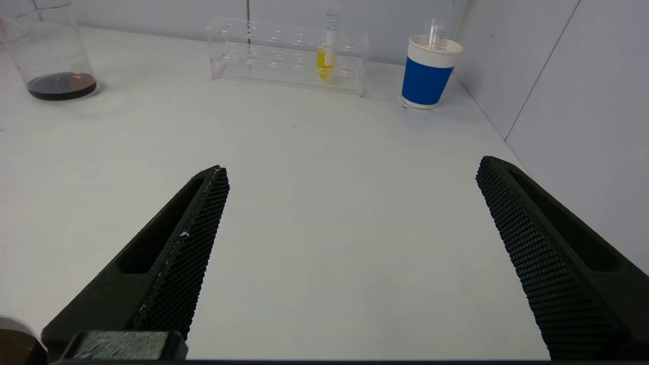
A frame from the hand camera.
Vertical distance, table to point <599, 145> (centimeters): 7.8
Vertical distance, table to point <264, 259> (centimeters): 0.0
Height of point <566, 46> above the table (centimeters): 13.4
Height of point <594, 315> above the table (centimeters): 15.6
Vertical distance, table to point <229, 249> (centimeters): 0.0
